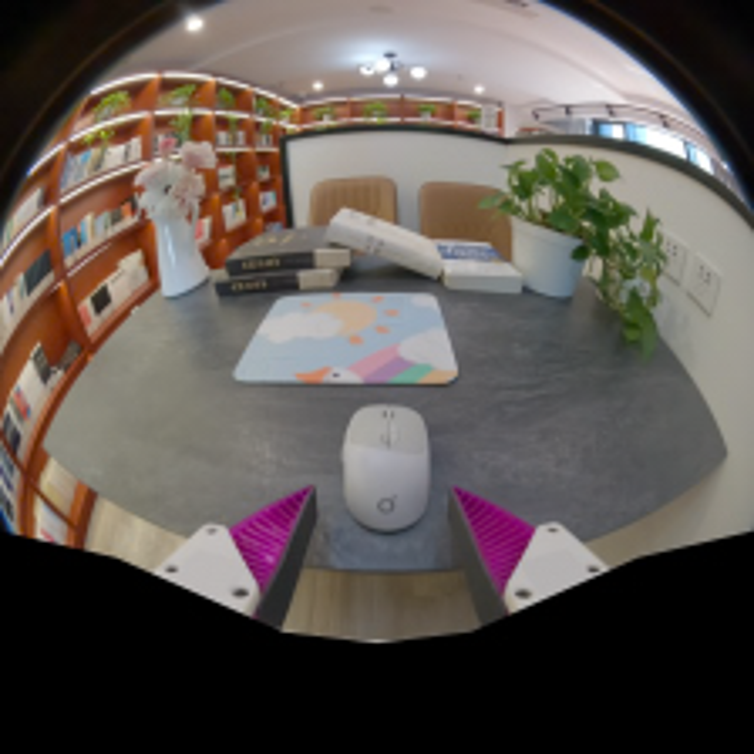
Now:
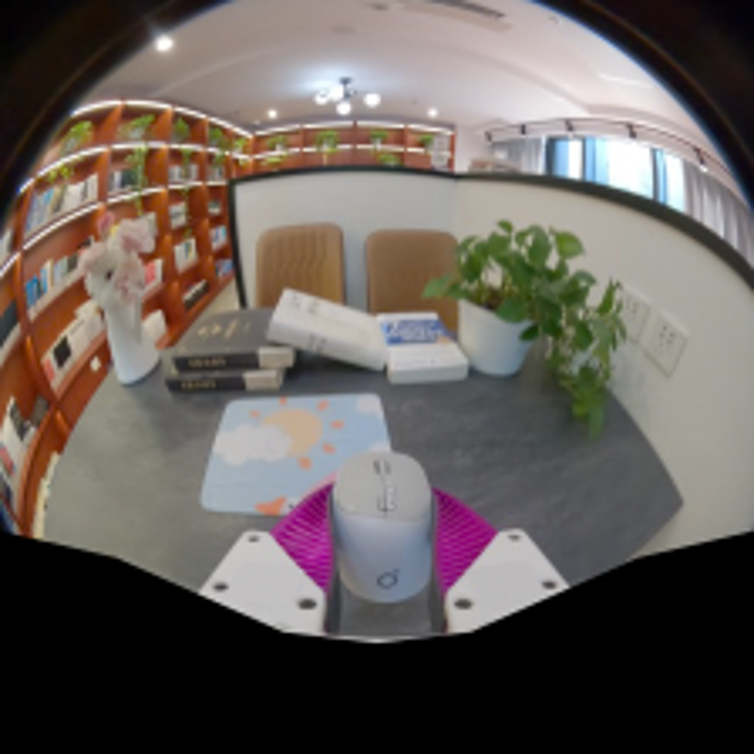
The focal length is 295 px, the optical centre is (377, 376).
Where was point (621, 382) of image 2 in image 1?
[667, 324]
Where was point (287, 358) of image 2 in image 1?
[345, 257]
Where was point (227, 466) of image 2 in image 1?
[270, 344]
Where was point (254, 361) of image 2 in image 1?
[309, 261]
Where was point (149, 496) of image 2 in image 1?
[177, 377]
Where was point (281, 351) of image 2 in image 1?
[338, 251]
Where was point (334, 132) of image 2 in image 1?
[382, 105]
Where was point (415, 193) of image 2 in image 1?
[466, 154]
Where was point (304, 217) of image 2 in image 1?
[357, 171]
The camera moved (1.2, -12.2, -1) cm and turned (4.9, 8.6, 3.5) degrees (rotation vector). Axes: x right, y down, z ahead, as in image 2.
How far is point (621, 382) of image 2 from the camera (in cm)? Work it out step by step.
Match in image 1: (667, 324)
Lens distortion: too large to triangulate
Depth by eye ≈ 47.1 cm
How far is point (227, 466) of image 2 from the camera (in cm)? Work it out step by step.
Match in image 1: (270, 344)
Lens distortion: too large to triangulate
Depth by eye ≈ 34.4 cm
